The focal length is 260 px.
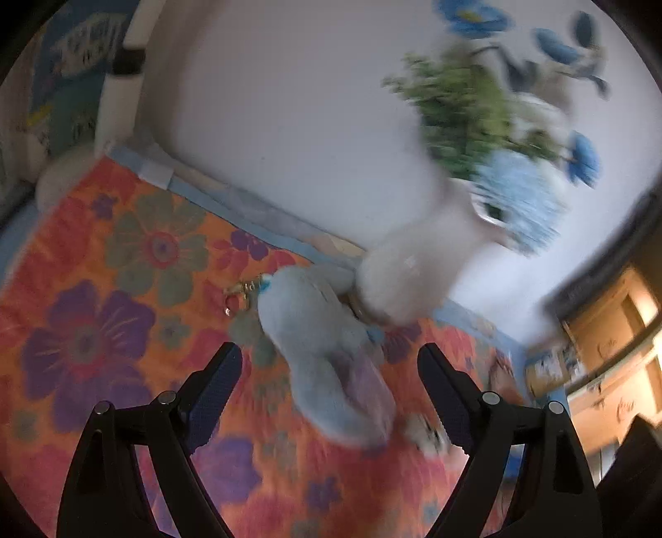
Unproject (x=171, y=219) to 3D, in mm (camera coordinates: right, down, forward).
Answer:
(-134, -48, 183)

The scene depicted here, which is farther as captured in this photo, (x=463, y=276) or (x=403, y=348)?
(x=463, y=276)

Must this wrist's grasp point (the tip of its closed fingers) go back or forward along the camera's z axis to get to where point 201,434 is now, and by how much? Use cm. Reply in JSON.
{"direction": "back", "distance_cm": 6.6}

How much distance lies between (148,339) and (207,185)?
0.162 metres

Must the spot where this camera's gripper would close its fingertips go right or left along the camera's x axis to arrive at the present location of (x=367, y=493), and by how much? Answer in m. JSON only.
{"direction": "right", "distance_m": 0.030}

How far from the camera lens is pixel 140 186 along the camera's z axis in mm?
171

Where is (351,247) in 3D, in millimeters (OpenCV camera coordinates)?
(29, -35, 310)

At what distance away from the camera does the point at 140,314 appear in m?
0.133

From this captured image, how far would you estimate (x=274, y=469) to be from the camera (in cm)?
12.4

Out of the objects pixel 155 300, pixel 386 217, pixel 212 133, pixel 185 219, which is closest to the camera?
pixel 155 300

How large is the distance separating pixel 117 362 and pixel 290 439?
12.2 centimetres

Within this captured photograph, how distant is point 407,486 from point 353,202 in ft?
1.061

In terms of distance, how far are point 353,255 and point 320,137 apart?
14.5 centimetres

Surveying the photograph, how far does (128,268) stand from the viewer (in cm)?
14.3

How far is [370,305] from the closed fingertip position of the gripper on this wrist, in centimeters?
12.2

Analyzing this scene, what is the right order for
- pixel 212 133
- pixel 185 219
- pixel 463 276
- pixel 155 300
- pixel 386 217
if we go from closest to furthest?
pixel 155 300 → pixel 185 219 → pixel 212 133 → pixel 386 217 → pixel 463 276

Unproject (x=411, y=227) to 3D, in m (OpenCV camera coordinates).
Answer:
(0.076, -0.045, 0.222)

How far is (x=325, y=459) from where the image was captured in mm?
145

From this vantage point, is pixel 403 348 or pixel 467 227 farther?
pixel 403 348

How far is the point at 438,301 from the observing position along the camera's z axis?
0.784 feet

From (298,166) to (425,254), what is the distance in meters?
0.181

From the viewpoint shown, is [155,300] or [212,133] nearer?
[155,300]

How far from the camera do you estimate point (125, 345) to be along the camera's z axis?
0.383 feet

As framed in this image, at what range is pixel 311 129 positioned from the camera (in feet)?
0.823

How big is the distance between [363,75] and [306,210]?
0.182m

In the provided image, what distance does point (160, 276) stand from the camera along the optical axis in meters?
0.157

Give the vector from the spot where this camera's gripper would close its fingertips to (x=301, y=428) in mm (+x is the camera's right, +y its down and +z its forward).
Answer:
(-19, 69, 22)
